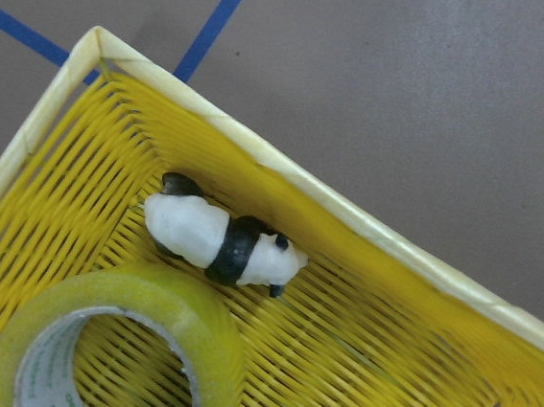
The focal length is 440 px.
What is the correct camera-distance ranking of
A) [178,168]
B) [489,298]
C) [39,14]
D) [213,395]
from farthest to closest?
[39,14] > [178,168] > [213,395] > [489,298]

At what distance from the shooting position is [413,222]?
24.5cm

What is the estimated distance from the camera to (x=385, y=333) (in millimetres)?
232

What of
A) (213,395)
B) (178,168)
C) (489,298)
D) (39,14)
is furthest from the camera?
(39,14)

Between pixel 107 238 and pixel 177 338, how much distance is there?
8.2cm

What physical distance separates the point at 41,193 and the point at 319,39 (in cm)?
16.8

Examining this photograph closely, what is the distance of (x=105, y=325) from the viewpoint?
242 mm

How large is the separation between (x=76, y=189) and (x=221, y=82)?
9.9cm

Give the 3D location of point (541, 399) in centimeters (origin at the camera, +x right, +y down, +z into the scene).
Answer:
(12.2, 8.9, 20.1)

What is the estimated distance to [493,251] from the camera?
9.55 inches

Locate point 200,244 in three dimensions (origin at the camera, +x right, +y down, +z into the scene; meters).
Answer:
(-0.032, 0.019, 0.198)

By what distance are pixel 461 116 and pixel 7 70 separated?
264mm

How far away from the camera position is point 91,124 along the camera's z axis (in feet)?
0.67

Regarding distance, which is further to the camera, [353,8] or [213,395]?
[353,8]

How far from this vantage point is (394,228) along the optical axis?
245 millimetres

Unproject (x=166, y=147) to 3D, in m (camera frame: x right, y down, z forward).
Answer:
(-0.054, -0.029, 0.227)

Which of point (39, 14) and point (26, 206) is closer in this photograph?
point (26, 206)

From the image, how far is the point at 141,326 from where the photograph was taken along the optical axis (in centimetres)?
24.1

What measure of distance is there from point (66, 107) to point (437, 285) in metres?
0.18

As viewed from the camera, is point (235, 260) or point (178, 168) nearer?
point (235, 260)

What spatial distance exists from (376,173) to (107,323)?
17.0 centimetres

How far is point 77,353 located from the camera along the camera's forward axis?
0.24 metres

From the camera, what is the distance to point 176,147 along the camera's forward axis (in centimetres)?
22.2
